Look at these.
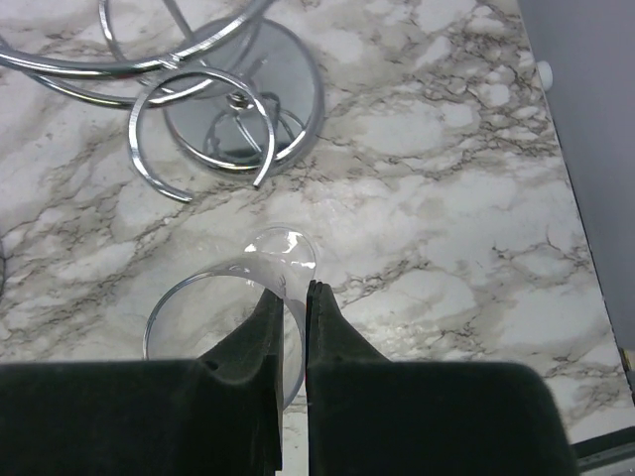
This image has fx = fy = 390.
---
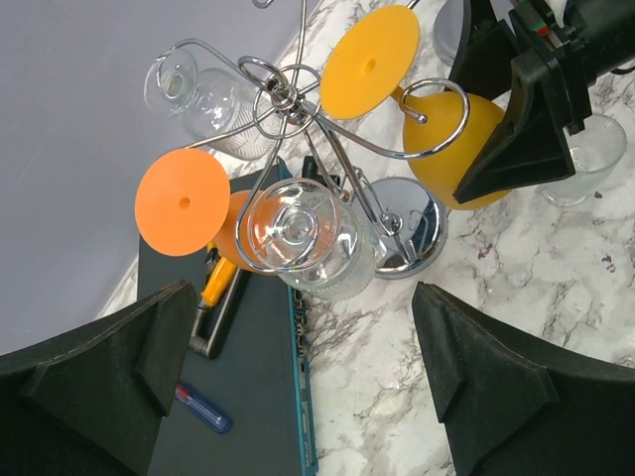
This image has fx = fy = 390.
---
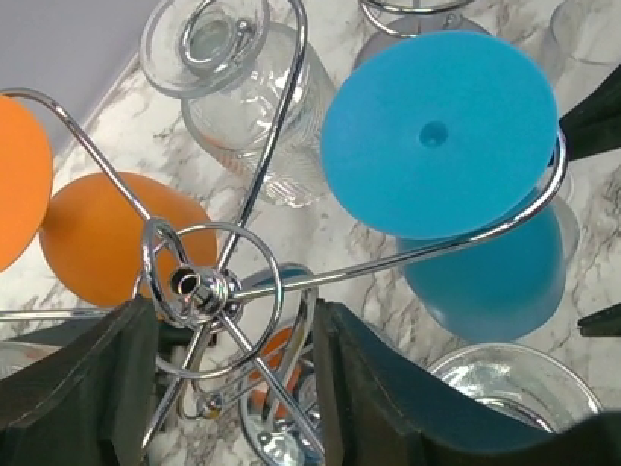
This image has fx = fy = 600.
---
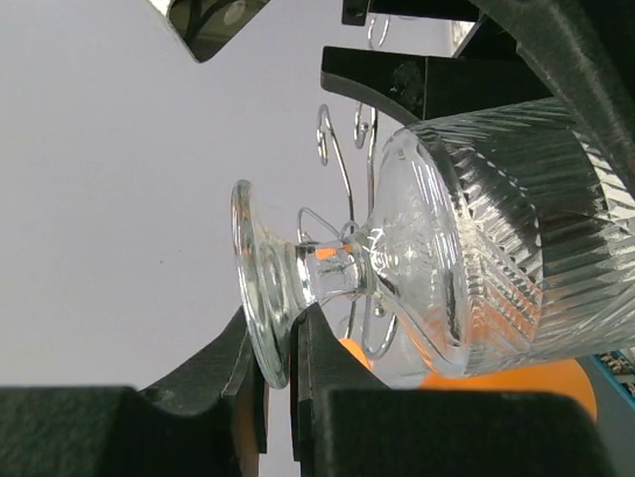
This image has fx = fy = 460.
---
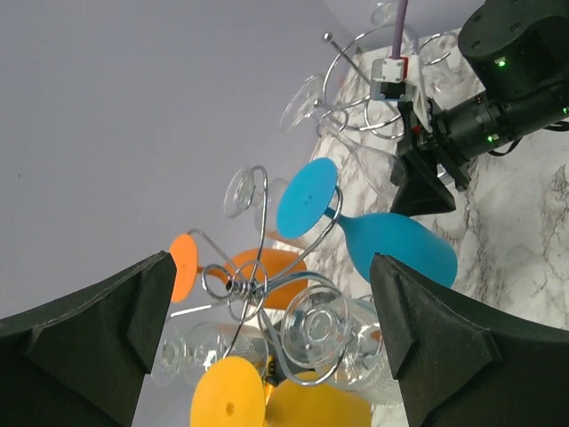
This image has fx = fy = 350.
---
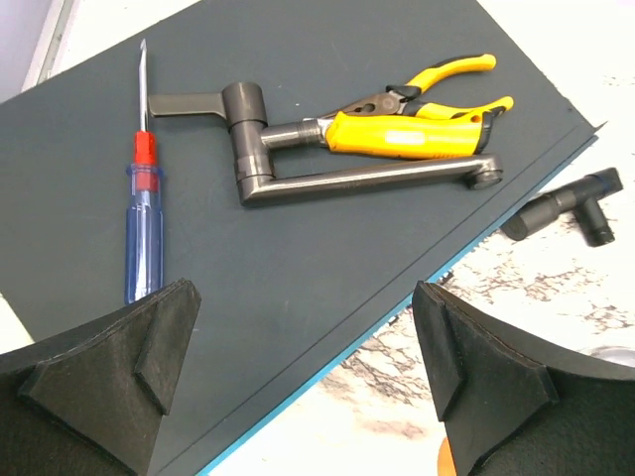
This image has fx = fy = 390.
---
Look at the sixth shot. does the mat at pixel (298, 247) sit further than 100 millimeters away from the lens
Yes.
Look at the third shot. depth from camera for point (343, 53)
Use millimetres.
I'd say 625 millimeters.
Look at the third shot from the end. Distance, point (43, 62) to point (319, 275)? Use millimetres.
762 millimeters or so.
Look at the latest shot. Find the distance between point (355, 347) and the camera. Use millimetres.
About 270 millimeters from the camera.
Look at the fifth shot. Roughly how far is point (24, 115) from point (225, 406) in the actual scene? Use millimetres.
Somewhere around 512 millimeters.
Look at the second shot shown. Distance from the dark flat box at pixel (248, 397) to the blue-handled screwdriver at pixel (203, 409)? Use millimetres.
Roughly 66 millimeters in a straight line.
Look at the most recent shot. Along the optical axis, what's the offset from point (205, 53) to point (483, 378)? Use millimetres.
Roughly -208 millimeters.
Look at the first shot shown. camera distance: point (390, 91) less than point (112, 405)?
No.
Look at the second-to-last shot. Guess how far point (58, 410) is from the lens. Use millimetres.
Around 77 millimeters.
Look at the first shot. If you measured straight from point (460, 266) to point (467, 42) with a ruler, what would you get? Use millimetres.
approx 214 millimeters
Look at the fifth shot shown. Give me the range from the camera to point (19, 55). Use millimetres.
Depth: 491 millimeters.
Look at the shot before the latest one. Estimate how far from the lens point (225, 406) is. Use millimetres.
The camera is 260 millimeters from point (225, 406).
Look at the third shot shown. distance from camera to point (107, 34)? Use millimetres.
633 millimeters from the camera.
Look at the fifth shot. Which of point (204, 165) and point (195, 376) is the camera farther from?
Point (204, 165).
